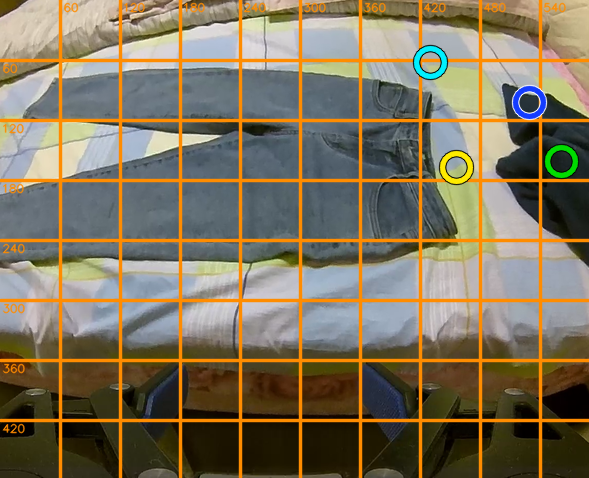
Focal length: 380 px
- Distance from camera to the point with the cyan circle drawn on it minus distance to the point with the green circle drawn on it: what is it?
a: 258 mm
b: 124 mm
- a
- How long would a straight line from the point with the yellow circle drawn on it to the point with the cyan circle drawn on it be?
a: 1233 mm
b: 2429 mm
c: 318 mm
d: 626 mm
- c
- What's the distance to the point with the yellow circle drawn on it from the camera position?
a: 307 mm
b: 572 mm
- b
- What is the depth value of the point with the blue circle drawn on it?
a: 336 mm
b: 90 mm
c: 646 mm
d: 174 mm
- c
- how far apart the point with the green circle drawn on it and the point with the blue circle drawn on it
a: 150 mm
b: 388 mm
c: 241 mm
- c
